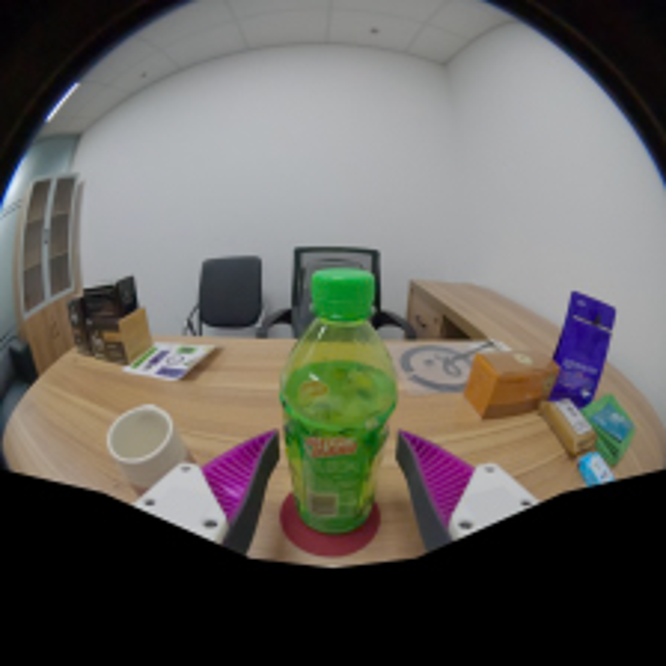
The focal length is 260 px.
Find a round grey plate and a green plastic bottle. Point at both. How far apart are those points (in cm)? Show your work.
Round grey plate: at (441, 364), depth ~ 46.1 cm
Green plastic bottle: at (337, 402), depth ~ 10.9 cm
Gap across the image ~ 20.3 cm
Depth gap = 46.1 - 10.9 = 35.2 cm
Straight-line distance = sqrt(gap across the image**2 + depth gap**2) = sqrt(20.3**2 + 35.2**2) = 40.6 cm
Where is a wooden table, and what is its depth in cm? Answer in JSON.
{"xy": [224, 408], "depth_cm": 32.4}
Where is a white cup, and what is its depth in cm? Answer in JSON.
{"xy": [144, 447], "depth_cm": 18.6}
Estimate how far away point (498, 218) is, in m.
1.056
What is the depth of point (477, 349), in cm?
51.9
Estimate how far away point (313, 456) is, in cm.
12.1
